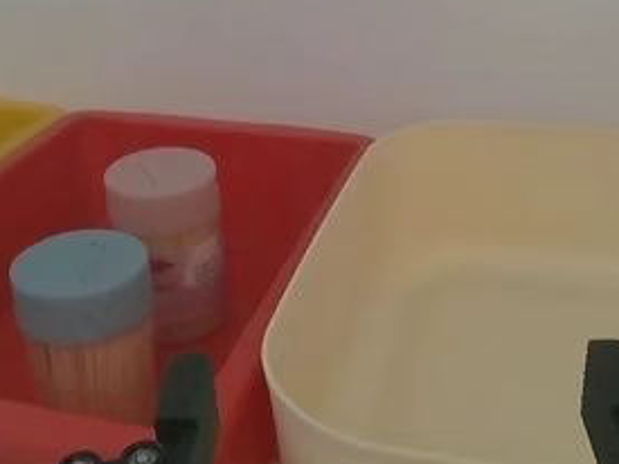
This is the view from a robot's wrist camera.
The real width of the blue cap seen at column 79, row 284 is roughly 5 centimetres.
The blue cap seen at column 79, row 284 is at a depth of 31 centimetres.
